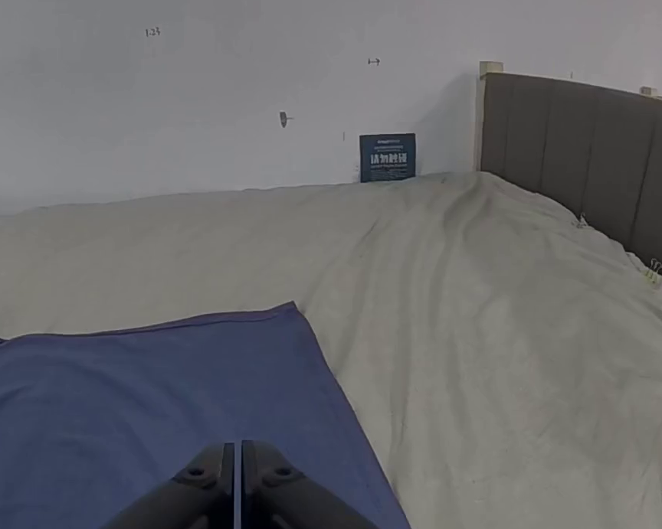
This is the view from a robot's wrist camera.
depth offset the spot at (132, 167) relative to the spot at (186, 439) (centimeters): 75.7
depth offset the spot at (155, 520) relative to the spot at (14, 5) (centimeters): -78.4
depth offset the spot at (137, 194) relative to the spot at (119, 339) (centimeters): 66.8
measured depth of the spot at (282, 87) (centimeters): 114.4
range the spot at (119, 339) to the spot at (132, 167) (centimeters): 79.5
